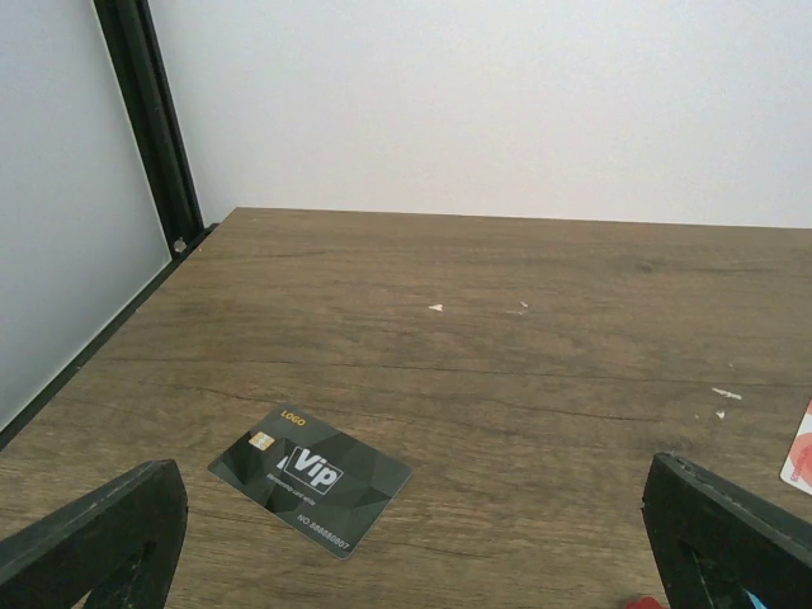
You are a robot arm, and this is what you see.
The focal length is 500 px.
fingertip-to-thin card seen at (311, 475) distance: 157 mm.
